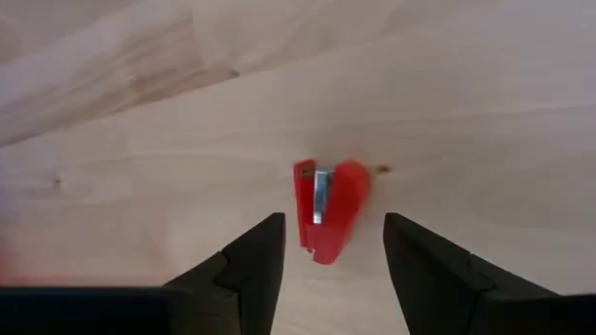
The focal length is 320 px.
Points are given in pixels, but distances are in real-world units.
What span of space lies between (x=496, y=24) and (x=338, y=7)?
0.180 ft

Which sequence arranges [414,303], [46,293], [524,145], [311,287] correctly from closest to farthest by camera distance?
1. [46,293]
2. [414,303]
3. [524,145]
4. [311,287]

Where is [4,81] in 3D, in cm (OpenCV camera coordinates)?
(-19.6, -5.8, 21.4)

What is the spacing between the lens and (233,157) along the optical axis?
151mm

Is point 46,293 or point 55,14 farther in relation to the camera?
point 55,14

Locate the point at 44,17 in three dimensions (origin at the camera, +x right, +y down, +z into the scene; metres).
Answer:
(-0.149, -0.088, 0.188)

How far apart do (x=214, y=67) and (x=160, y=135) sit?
4.9 cm

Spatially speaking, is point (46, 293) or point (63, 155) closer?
point (46, 293)

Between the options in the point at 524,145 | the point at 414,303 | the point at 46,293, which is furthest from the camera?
the point at 524,145

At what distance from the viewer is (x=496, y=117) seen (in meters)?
0.105

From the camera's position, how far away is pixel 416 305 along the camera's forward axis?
0.080 m

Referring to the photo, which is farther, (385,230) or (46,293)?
(385,230)

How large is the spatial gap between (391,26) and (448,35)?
2.0cm

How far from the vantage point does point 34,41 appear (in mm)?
195

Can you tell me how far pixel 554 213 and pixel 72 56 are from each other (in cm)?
24.5

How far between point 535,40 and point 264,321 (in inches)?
4.59

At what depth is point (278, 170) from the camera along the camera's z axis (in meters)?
0.142

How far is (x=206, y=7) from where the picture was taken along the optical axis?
14.3 cm

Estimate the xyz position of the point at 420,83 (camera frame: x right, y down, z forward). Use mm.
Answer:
(44, -30, 113)

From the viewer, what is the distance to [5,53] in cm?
20.8

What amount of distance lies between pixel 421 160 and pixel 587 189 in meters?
0.052

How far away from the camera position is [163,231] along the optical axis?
17.8cm

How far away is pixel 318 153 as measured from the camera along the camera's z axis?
13.3 cm
